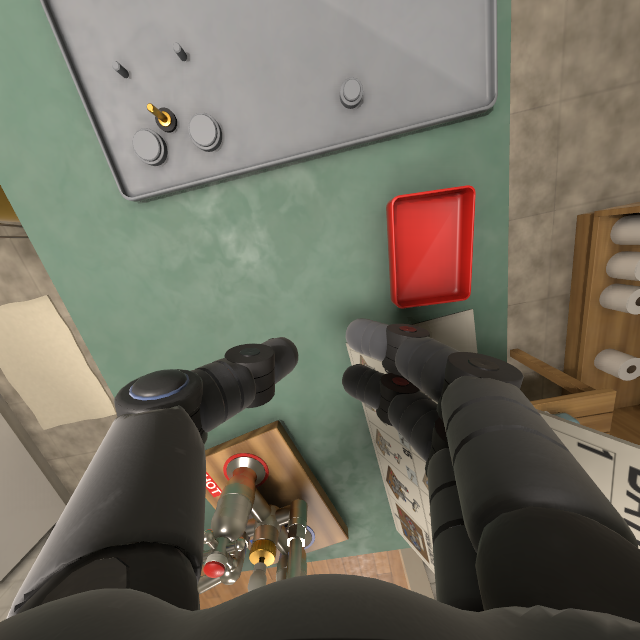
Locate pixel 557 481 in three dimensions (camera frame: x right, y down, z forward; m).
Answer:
(0.041, 0.028, 0.043)

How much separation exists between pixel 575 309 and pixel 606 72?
0.93m

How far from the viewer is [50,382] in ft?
4.34

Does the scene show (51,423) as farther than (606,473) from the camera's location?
Yes

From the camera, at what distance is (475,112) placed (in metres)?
0.28

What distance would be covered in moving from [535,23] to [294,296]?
4.695 ft

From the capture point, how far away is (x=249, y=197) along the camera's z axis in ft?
1.05

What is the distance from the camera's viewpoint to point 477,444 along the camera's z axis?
5.6 cm

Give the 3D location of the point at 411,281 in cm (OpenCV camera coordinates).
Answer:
(12.9, -5.4, 34.7)

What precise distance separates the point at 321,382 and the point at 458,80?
42.2cm

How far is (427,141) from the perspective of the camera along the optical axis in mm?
301

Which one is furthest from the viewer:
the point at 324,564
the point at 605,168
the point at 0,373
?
the point at 324,564

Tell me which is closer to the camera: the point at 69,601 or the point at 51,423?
the point at 69,601

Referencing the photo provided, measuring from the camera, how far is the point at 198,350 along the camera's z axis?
1.257 feet

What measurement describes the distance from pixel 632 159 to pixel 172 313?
1.78 m

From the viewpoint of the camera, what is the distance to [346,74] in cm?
27.7

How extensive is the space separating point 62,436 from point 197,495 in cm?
211.7

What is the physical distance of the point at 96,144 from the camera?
11.88 inches

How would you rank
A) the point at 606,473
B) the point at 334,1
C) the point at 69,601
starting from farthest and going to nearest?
the point at 334,1
the point at 606,473
the point at 69,601

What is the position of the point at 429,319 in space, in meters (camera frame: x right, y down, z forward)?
(0.164, -0.001, 0.368)

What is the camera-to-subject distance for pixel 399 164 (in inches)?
12.13

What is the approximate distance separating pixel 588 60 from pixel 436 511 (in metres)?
1.66

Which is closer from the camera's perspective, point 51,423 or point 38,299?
point 38,299
